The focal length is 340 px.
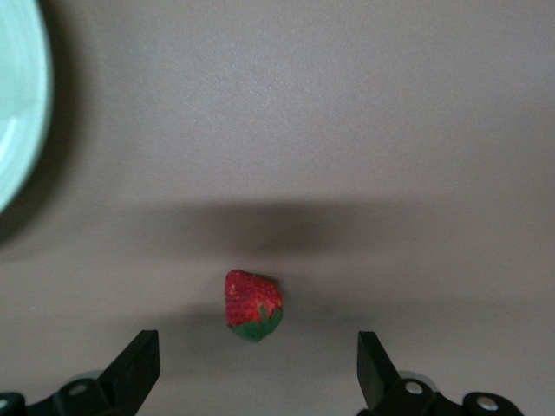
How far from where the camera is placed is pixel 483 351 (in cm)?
20.3

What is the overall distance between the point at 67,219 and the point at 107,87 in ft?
0.242

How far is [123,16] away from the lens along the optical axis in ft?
0.546

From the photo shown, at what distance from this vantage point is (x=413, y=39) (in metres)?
0.173

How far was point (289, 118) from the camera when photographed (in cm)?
17.7

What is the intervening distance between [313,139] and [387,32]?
0.066 meters

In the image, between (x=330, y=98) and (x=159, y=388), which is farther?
(x=159, y=388)

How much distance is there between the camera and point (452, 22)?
17.3 centimetres

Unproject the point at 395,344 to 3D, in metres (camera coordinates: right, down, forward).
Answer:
(0.069, 0.079, 0.200)

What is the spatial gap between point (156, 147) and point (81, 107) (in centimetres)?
4.2

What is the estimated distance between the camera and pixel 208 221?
0.604 ft

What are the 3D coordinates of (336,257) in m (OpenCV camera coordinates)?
(0.032, 0.026, 0.190)

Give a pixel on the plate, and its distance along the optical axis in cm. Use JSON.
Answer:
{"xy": [18, 103], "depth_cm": 16.2}

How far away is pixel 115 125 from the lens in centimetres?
17.4

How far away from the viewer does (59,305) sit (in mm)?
188

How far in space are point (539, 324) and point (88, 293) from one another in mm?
266

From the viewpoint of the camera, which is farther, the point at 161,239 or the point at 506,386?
the point at 506,386

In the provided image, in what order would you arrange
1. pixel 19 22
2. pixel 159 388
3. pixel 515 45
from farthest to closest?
pixel 159 388 > pixel 515 45 > pixel 19 22
